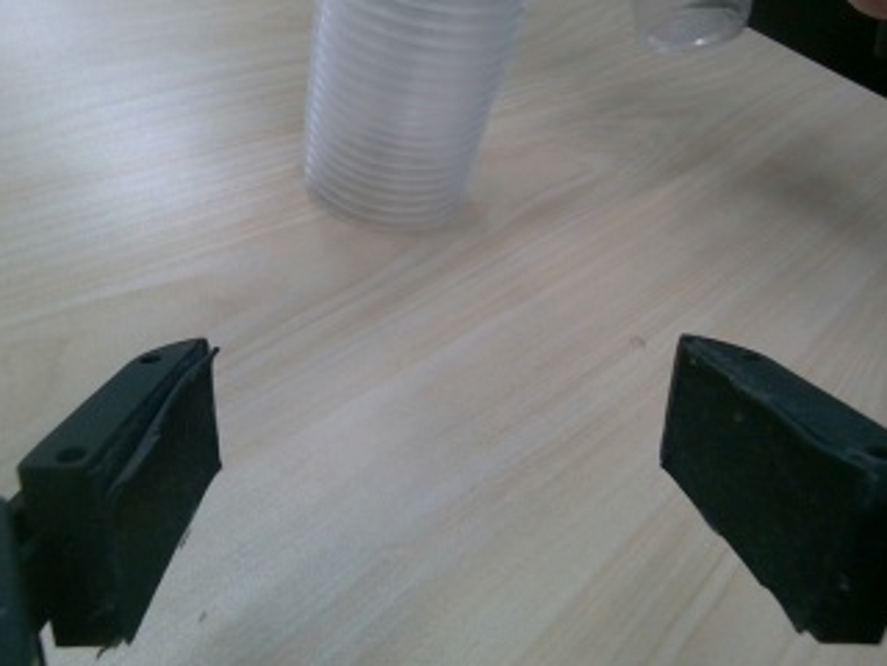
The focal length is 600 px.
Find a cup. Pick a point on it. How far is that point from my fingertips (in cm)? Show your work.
Where the fingertips would meet: pixel (434, 373), depth: about 11.4 cm
Cup: pixel (408, 54), depth: about 18.9 cm
Forward = object depth - fingertip depth = 18.9 - 11.4 = 7.5 cm
Right of the fingertips: about -0.1 cm
Down from the fingertips: about -9.5 cm
Distance = sqrt(forward^2 + right^2 + down^2) = sqrt(7.5^2 + (-0.1)^2 + (-9.5)^2) = 12.1 cm
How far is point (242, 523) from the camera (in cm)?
15.7
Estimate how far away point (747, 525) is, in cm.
7.9
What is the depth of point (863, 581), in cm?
6.6
